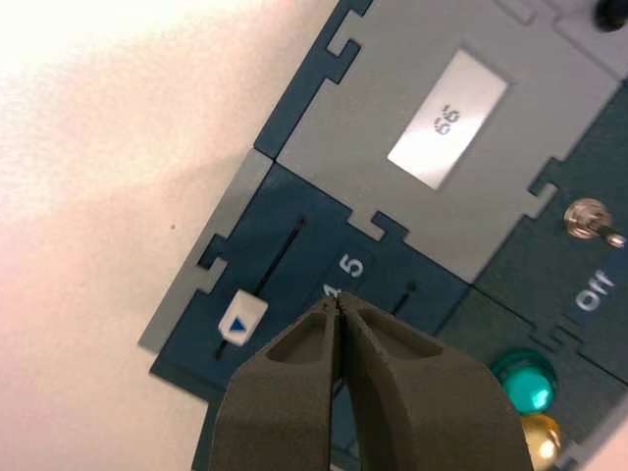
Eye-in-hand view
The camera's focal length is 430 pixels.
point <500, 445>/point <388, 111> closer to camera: point <500, 445>
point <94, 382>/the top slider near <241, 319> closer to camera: top slider near <241, 319>
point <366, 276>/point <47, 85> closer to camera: point <366, 276>
